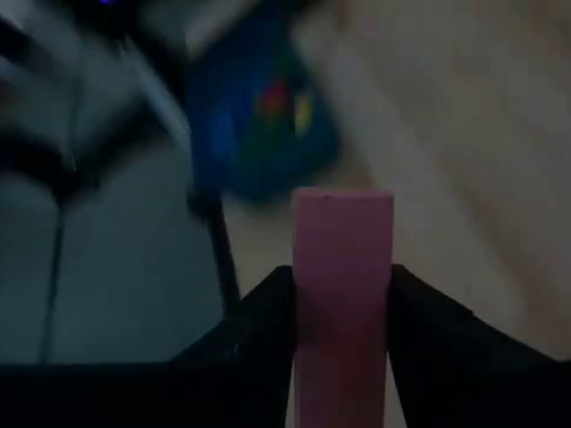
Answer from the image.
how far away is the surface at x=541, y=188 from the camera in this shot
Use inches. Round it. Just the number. 9
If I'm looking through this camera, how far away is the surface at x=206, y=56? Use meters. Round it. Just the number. 0.43
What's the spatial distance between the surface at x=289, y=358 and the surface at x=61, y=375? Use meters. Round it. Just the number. 0.06
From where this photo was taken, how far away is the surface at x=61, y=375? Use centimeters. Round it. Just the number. 4
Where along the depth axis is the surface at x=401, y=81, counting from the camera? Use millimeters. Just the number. 329
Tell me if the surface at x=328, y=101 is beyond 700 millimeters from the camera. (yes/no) no
